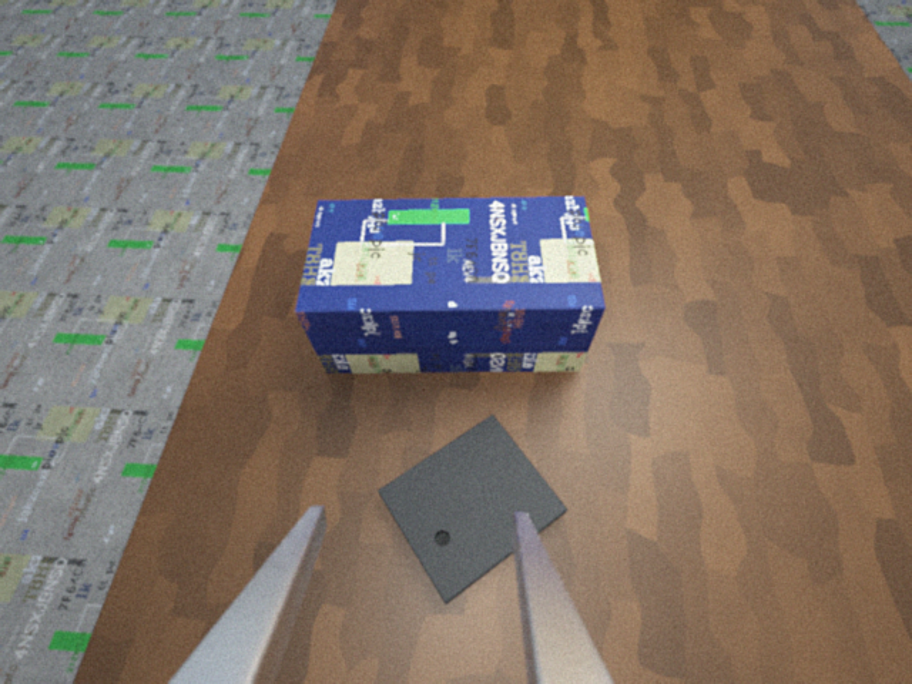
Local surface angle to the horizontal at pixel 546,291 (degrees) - 0 deg
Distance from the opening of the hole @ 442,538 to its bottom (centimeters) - 0.7 centimeters
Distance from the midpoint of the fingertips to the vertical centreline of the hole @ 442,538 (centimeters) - 1.8 centimeters
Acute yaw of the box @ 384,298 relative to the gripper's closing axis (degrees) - 2 deg
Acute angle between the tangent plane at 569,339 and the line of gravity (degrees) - 0 deg
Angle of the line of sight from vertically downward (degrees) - 31 deg
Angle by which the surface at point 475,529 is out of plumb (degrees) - 90 deg
